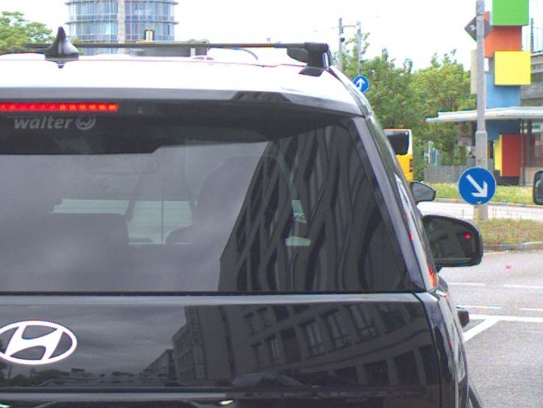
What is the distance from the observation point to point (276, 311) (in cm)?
491

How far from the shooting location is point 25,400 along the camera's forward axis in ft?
15.7

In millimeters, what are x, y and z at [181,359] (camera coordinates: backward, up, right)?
(-4831, -290, -170)

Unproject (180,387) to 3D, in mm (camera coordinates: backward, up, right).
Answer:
(-4818, -343, -170)

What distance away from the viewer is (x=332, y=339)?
192 inches

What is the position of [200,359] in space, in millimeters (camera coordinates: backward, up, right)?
(-4841, -291, -134)

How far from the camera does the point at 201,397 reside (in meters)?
4.84

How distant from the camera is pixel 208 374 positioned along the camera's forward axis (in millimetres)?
4943

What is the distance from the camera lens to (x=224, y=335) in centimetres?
488

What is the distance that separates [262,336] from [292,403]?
0.60ft

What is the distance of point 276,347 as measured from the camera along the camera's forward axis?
192 inches

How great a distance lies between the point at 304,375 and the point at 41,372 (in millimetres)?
524

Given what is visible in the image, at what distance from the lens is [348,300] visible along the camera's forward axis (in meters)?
4.97

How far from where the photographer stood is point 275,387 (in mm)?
4868

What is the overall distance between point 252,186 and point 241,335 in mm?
349
